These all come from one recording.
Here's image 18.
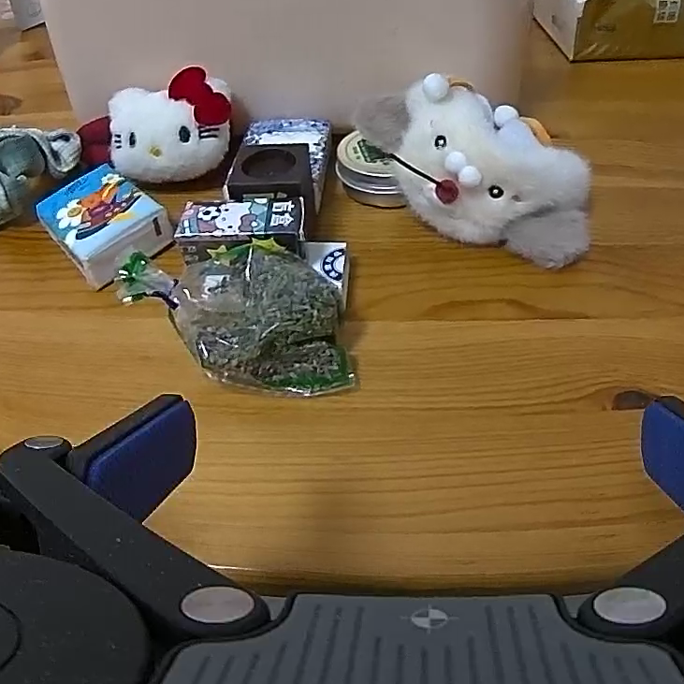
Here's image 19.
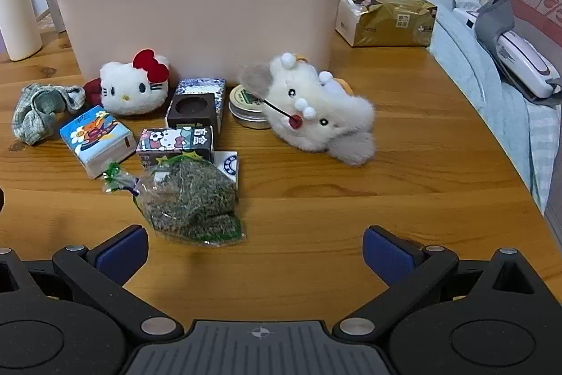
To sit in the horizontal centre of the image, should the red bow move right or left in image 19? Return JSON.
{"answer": "right"}

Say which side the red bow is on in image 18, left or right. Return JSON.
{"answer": "left"}

